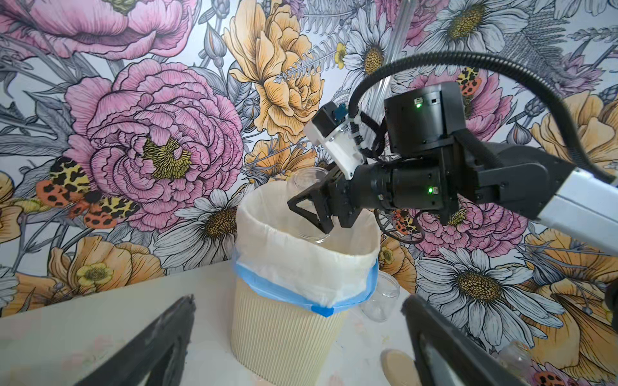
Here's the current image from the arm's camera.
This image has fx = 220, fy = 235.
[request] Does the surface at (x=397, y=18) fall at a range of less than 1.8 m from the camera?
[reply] yes
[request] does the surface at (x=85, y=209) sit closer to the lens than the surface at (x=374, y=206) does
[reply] no
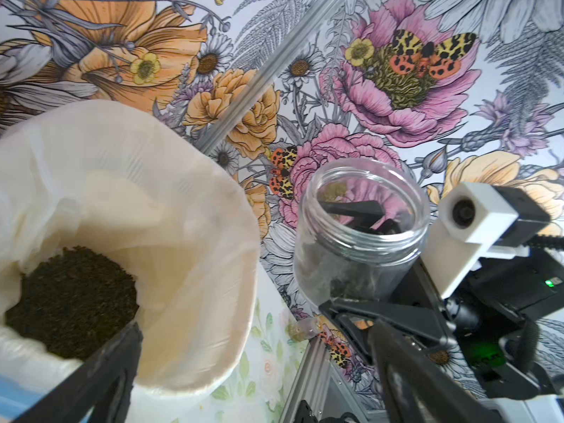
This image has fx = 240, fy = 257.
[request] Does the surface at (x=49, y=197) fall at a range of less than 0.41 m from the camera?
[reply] yes
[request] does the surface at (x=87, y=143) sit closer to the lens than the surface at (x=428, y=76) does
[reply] yes
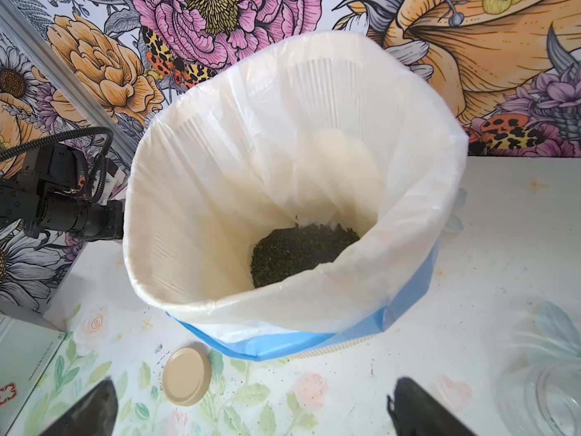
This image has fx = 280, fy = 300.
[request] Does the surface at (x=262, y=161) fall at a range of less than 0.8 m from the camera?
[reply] yes
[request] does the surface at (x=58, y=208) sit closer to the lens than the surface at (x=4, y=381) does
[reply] yes
